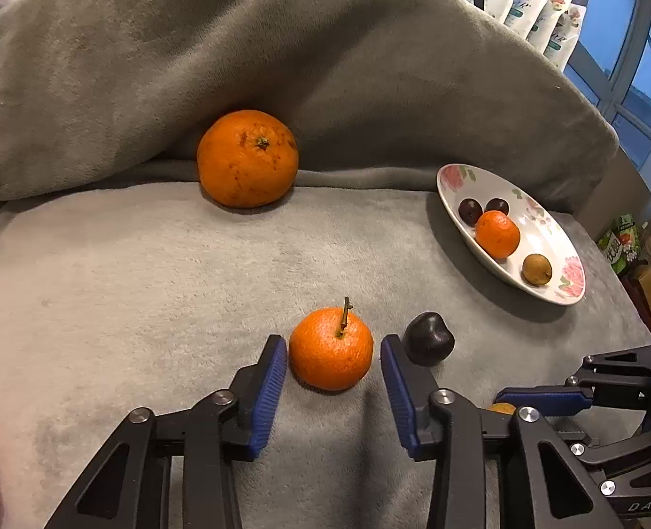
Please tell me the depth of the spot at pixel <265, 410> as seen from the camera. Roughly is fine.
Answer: 8 cm
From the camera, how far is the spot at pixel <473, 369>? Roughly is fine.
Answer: 15 cm
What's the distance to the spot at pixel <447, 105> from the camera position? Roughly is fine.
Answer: 20 cm
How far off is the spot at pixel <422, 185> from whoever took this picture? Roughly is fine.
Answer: 27 cm
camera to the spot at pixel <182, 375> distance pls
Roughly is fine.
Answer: 11 cm
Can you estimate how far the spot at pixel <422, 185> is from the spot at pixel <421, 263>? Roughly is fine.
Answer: 11 cm
